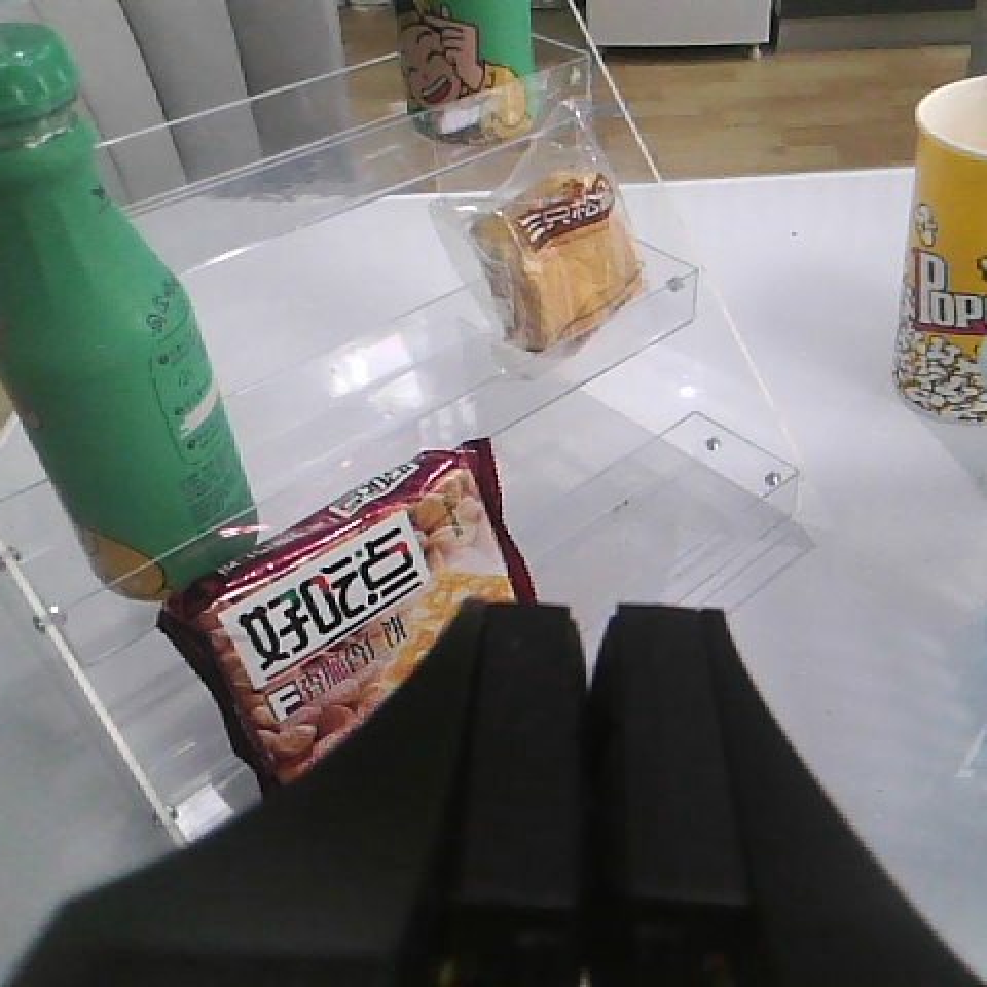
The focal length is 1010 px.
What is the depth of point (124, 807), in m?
0.439
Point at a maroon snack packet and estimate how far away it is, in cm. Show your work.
Pixel: (307, 628)
Endpoints: (214, 698), (503, 523)
Apparent span = sqrt((503 - 214)**2 + (698 - 523)**2) = 338 px
True span ~ 13.1 cm
Distance = focal length * true span / apparent span = 1010 * 13.1 / 338 = 39.1 cm
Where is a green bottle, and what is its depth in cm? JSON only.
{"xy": [91, 330], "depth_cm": 32.3}
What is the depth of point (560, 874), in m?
0.073
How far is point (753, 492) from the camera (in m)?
0.583
